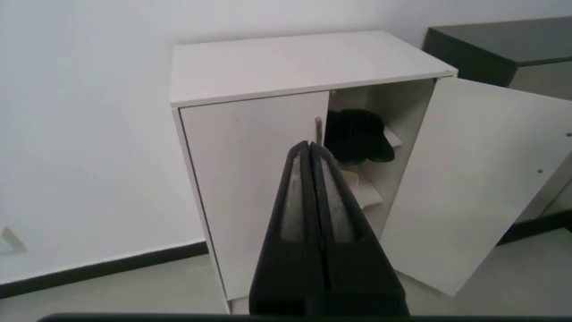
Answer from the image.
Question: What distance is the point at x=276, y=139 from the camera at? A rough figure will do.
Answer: I'd say 55cm.

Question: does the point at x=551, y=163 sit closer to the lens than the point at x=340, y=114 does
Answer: Yes

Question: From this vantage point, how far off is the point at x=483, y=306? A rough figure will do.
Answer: About 110cm from the camera.

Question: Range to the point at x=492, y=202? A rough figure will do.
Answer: Depth: 69cm.

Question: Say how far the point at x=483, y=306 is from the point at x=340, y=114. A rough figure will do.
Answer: About 95cm, straight-line.

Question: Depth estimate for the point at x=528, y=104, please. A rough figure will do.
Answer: I'd say 54cm.

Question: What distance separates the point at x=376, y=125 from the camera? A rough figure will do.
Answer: Looks like 78cm.

